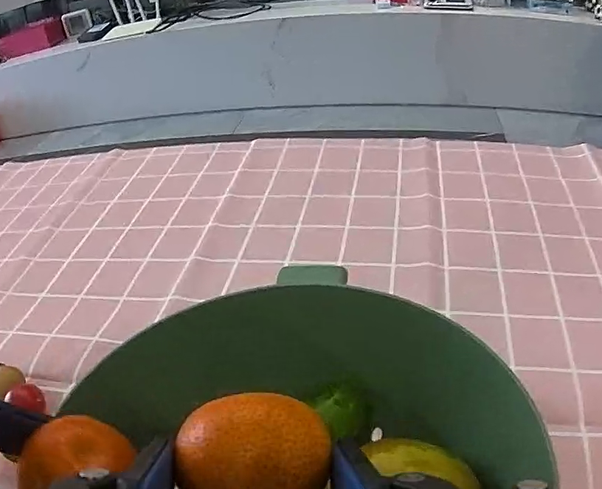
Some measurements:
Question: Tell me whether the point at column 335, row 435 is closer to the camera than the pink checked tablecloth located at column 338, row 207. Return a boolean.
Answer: True

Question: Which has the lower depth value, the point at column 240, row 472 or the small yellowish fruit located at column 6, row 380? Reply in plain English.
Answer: The point at column 240, row 472 is closer.

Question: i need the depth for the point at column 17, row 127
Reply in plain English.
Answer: Somewhere near 201.9 cm.

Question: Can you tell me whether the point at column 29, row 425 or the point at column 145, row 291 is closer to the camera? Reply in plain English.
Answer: The point at column 29, row 425, it seems.

